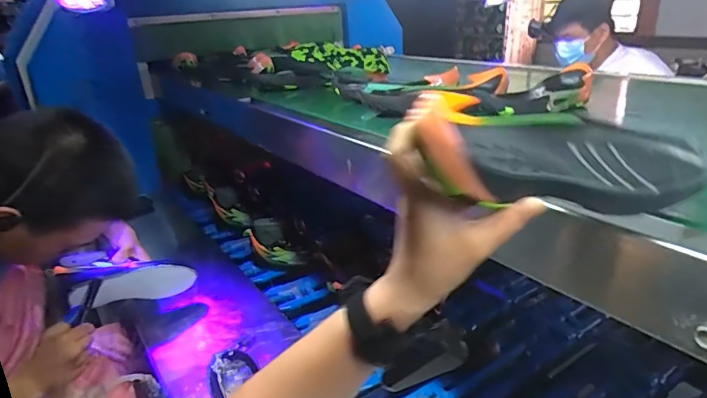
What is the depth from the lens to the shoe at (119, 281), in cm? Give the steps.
Opposite edges: (68, 291), (197, 275)
Physical size across the view: about 23.9 cm
Size in pixels = sqrt((197 - 68)^2 + (291 - 275)^2) = 130 px
Focal length: about 460 px
Distance = focal length * physical size / size in pixels = 460 * 23.9 / 130 = 84.6 cm
